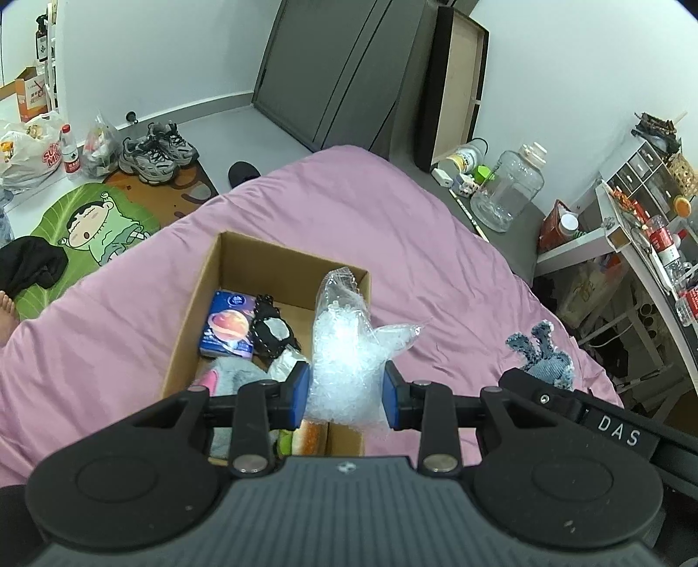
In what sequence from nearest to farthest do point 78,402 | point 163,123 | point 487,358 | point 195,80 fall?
point 78,402
point 487,358
point 163,123
point 195,80

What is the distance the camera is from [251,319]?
1.017 feet

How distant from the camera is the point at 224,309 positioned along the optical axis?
310 mm

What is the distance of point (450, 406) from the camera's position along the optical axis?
8.6 cm

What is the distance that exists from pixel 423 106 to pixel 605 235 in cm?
46.8

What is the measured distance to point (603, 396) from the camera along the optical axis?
47.1 centimetres

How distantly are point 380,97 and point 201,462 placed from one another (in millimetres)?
1230

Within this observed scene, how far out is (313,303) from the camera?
0.357 m

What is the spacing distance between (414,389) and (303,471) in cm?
5.7

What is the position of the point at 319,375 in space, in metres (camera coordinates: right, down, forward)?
(-0.012, 0.037, 0.140)

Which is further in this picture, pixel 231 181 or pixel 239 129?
pixel 239 129

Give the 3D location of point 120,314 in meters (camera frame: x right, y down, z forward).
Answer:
(-0.241, 0.025, 0.285)

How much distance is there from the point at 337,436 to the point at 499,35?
1074 mm

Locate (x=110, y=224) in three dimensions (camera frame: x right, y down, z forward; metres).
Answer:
(-0.726, -0.206, 0.794)

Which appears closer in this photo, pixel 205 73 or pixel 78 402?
pixel 78 402

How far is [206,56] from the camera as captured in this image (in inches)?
38.44

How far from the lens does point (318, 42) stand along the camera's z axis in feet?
3.351

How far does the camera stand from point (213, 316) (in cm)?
30.1

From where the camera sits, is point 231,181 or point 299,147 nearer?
point 231,181

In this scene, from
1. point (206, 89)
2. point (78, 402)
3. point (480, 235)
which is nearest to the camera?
point (78, 402)

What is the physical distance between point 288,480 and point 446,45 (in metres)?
0.744

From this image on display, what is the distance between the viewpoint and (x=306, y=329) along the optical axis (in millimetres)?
354

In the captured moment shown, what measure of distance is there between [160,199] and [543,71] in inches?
49.43
